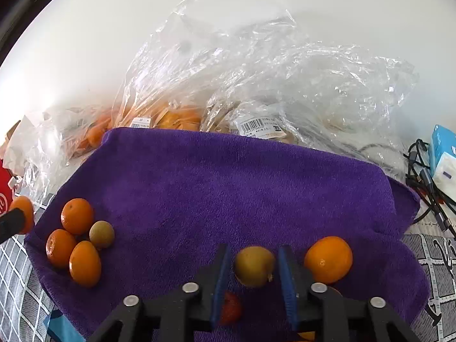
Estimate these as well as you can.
- Can I get the width of the yellow-green fruit at pixel column 254, row 266 (centimetres)? Just the number.
= 2.3
- Compute the depth of the purple towel at pixel column 250, row 190 in camera coordinates. (Unit: centimetres) Just the number.
= 18.1
- From where this photo was taken, how far away is the small red fruit at pixel column 231, row 307 (centimetres)? Just the number.
= 10.3
- If I'm looking through this camera, how far away is the greenish fruit at pixel column 102, row 234 (centimetres)? Just the number.
= 13.1
